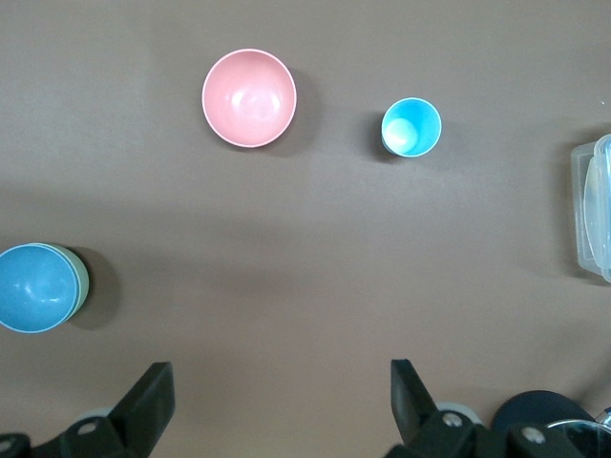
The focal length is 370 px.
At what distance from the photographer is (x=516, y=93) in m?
0.54

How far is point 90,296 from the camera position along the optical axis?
0.62 meters

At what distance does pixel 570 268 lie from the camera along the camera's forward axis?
0.56 meters

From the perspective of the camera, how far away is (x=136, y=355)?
0.63m

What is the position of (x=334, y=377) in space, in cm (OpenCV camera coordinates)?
(4.4, 24.3, 60.9)

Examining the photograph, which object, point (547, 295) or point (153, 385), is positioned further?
point (547, 295)

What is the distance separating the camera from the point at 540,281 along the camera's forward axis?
0.57 metres

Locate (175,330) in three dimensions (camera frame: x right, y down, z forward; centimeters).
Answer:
(-22.3, 16.9, 62.0)

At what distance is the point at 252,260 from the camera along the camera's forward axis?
597 millimetres

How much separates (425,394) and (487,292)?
520 mm

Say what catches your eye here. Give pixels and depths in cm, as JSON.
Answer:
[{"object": "green bowl", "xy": [82, 281], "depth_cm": 57.6}]

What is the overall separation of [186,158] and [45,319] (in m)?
0.34

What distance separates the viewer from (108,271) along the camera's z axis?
61.7 cm

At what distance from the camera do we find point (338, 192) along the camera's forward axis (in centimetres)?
57.6

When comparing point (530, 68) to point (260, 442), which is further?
point (260, 442)

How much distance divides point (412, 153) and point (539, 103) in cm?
20.9

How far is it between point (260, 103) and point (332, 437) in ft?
1.83

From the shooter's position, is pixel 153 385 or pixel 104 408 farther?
pixel 104 408
